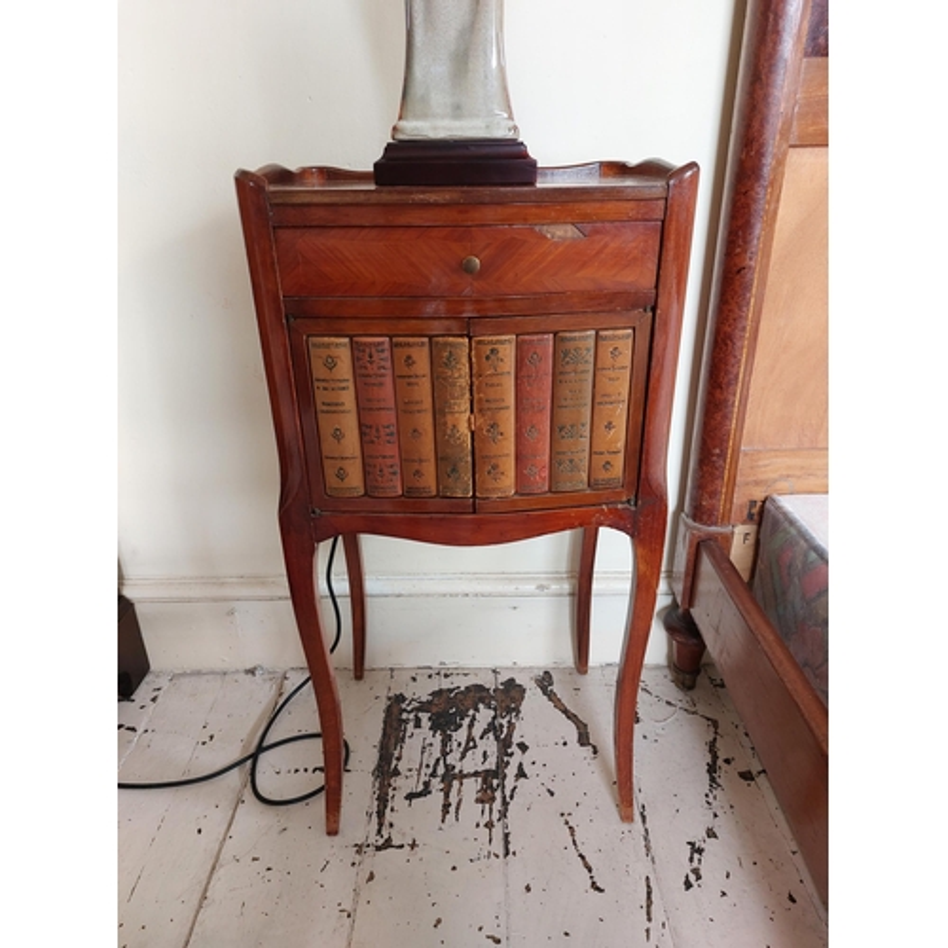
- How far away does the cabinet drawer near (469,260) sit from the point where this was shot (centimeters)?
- The depth is 87.8 cm.
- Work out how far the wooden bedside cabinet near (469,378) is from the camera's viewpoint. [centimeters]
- Around 91.6 cm.
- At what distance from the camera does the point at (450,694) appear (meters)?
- I'd estimate 1.335 m.
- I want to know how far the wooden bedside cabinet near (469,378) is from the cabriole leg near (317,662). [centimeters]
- roughly 38.3 cm
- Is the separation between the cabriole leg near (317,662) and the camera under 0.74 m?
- no
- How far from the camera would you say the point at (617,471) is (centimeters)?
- The point at (617,471) sits about 97.4 cm away.
